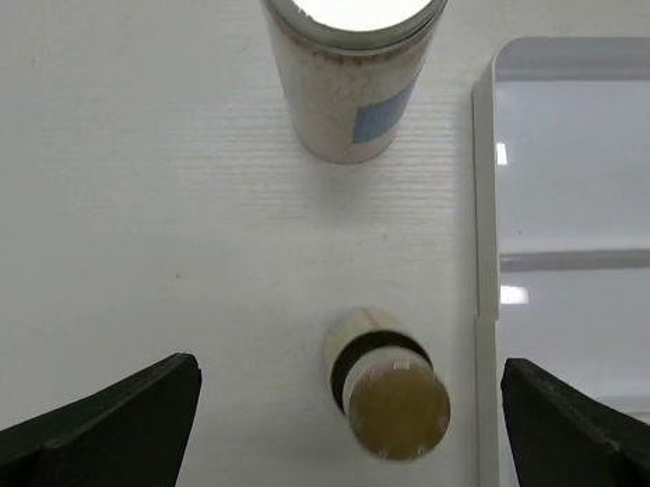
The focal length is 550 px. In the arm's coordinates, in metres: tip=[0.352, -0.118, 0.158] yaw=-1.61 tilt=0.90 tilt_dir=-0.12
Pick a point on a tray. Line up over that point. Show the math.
Tray: at (649, 170)
Where the gripper would land: (345, 366)
Offset right in the picture ≈ 0.172 m
Offset up in the picture ≈ 0.093 m
Picture right, in the arm's axes = (cos(yaw), sin(yaw)) = (cos(-1.61), sin(-1.61)) = (-0.039, -0.999)
Picture up, in the arm's axes = (-sin(yaw), cos(yaw)) = (0.999, -0.039)
Move = offset right × picture right + offset up × picture up = 0.172 × (-0.039, -0.999) + 0.093 × (0.999, -0.039) = (0.086, -0.175) m
New position = tip + move = (0.352, -0.118) + (0.086, -0.175) = (0.438, -0.293) m
Distance to move = √(0.086² + (-0.175)²) = 0.195 m
Lined up to begin with (within 0.02 m)? 0.195 ≥ 0.02, so no
